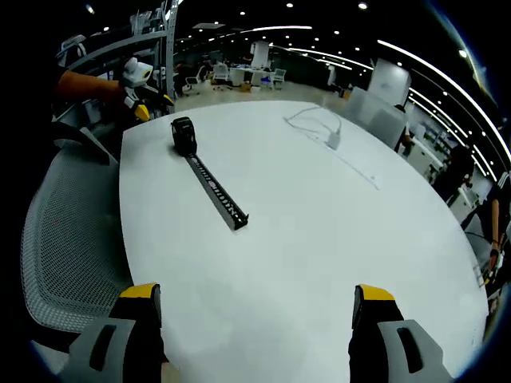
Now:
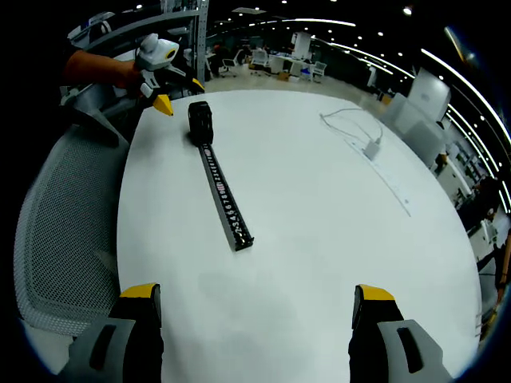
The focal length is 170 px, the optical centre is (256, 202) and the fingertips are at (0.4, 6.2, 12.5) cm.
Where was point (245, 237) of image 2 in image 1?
[241, 217]
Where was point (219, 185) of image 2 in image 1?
[211, 183]
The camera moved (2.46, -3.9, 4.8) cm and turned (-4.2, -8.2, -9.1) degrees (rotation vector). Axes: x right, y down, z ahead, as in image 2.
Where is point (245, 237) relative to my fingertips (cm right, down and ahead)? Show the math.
Same point in image 1: (241, 217)
Lens distortion: small
With the camera's turn undone = (241, 217) rotated by (4.2, 8.2, 9.1) degrees = (264, 204)
Disparity in y = 204 - 237 = -33 px
Pixels from centre = 204 - 202 = 2 px
Depth = (focal length * move down - pixels from centre * move ahead) / disparity = (170 * (-3.9) - 2 * 4.8) / (-33) = (-663 - 9.6) / (-33) = -672.6 / (-33) = 20.4 cm
Right of the camera = (x - centre x) * depth / focal length = (245 - 256) * 20.4 / 170 = -1.3 cm
Down from the camera = (y - centre y) * depth / focal length = (237 - 202) * 20.4 / 170 = 4.2 cm
Offset = (right, down, depth) - fingertips = (-1.3, 4.2, 20.4) - (0.4, 6.2, 12.5) = (-1.7, -2.0, 7.9) cm
Between the fingers? no
